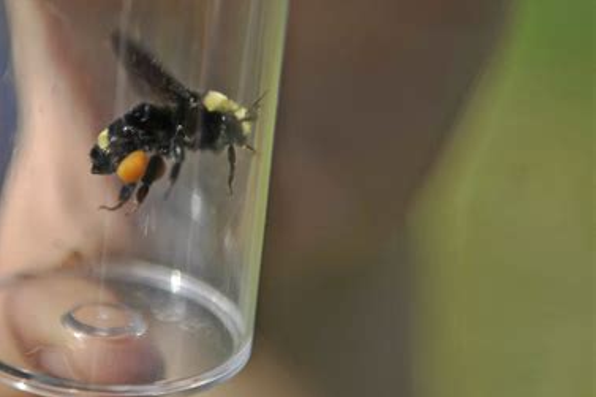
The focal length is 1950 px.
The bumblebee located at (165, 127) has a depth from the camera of 7.5 inches.
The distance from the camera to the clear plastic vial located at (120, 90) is 7.6 inches.
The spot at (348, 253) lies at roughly 10.7 inches from the camera.
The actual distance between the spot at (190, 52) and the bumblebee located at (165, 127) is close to 0.3 inches.
